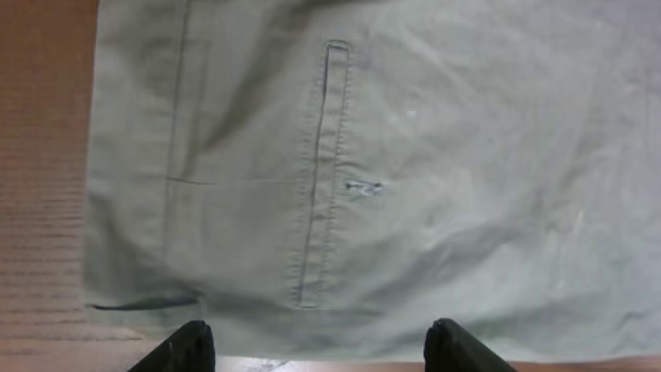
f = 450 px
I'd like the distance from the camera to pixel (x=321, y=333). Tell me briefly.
I'd say 25.7 centimetres.
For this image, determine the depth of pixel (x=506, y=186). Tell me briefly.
I'd estimate 27.6 centimetres.
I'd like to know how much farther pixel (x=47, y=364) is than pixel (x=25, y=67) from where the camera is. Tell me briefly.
Something like 3.2 centimetres.
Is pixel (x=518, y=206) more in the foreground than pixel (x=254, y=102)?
No.
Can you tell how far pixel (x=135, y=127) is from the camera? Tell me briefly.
It's roughly 20.6 centimetres from the lens.
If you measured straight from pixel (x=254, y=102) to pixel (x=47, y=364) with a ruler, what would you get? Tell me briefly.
Looks like 16.7 centimetres.
